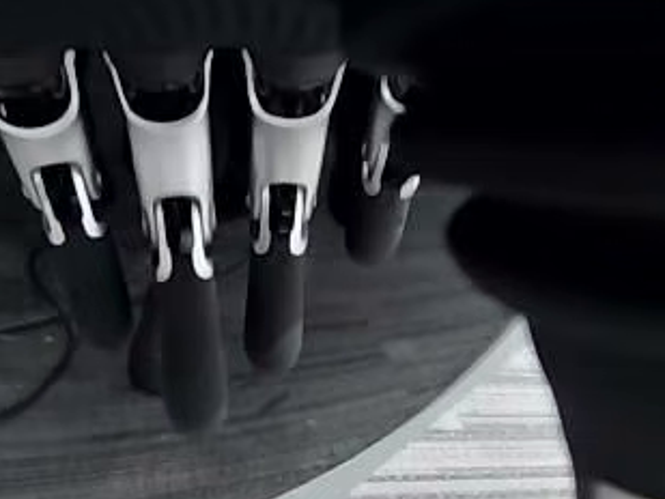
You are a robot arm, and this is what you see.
Which sits further from the lens, the point at (625, 351) or the point at (199, 82)?
point at (199, 82)
Less than 50 centimeters between the lens and the point at (3, 431)? Return a boolean.
True
Taking 20 centimeters as the threshold, is the point at (188, 123) beyond it from the camera? Return a boolean.
False
Camera-to-point at (166, 37) range, in centimetres? Just the number.
7.9
depth from camera for the point at (31, 72)
Use centimetres. Just the number.
9.2
